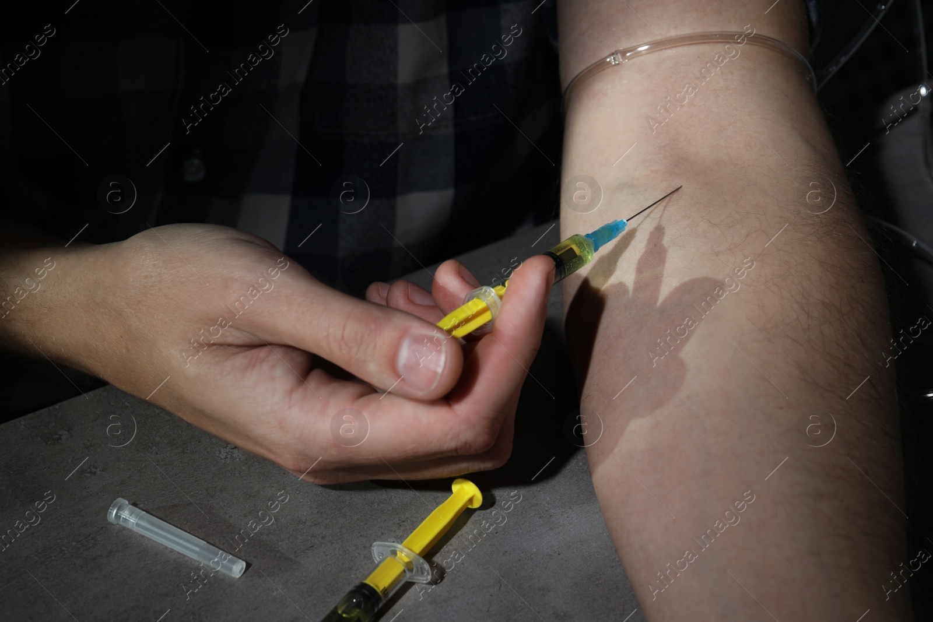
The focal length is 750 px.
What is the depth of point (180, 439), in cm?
24.8
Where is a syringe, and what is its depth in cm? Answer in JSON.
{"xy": [564, 266], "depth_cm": 21.9}
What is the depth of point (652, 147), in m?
0.258
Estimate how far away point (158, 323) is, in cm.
23.0
